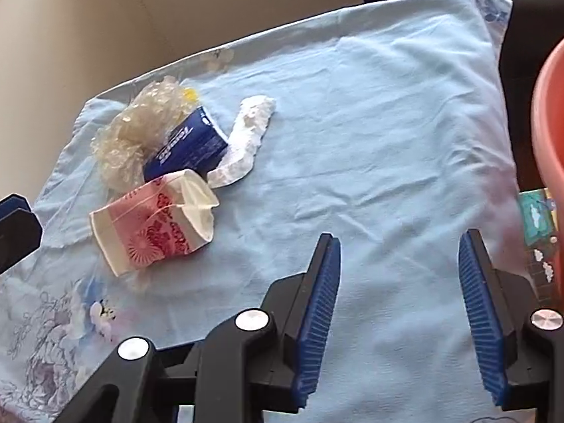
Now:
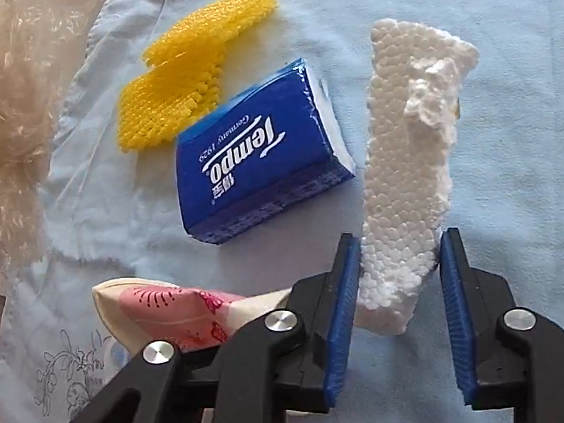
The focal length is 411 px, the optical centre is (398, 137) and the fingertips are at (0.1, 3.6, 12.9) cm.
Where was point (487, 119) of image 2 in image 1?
[287, 133]
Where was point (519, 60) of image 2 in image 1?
[307, 105]
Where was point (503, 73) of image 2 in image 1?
[298, 112]
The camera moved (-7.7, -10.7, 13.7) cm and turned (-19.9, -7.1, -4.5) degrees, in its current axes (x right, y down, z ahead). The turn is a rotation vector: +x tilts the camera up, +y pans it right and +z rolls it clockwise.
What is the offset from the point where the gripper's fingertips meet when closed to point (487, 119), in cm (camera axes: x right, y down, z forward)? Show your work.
Same point in image 1: (287, 133)
Lens distortion: small
With the camera's turn undone = (287, 133) rotated by (19.9, 7.1, 4.5) degrees = (341, -22)
Parallax in x = 341 − 487 = -146 px
Pixels from centre = 341 − 398 = -57 px
Depth = (focal length × move right − pixels from centre × move ahead) / parallax = (411 × (-7.7) − (-57) × 13.7) / (-146) = (-3164.7 − (-780.9)) / (-146) = -2383.8 / (-146) = 16.3 cm
Right of the camera = (x − centre x) × depth / focal length = (487 − 398) × 16.3 / 411 = 3.5 cm
Down from the camera = (y − centre y) × depth / focal length = (119 − 137) × 16.3 / 411 = -0.7 cm
Offset = (right, down, depth) − fingertips = (3.5, -0.7, 16.3) − (0.1, 3.6, 12.9) = (3.4, -4.3, 3.4) cm
Between the fingers? no
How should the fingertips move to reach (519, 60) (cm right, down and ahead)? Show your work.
Same point in image 1: (307, 105)
Lens distortion: small
With the camera's turn undone = (307, 105) rotated by (19.9, 7.1, 4.5) degrees = (363, -53)
Parallax in x = 363 − 519 = -156 px
Pixels from centre = 363 − 398 = -35 px
Depth = (focal length × move right − pixels from centre × move ahead) / parallax = (411 × (-7.7) − (-35) × 13.7) / (-156) = (-3164.7 − (-479.5)) / (-156) = -2685.2 / (-156) = 17.2 cm
Right of the camera ≈ 5.3 cm
Down from the camera ≈ -3.4 cm
Offset = (right, down, depth) − fingertips = (5.3, -3.4, 17.2) − (0.1, 3.6, 12.9) = (5.2, -7.0, 4.3) cm
Between the fingers? no
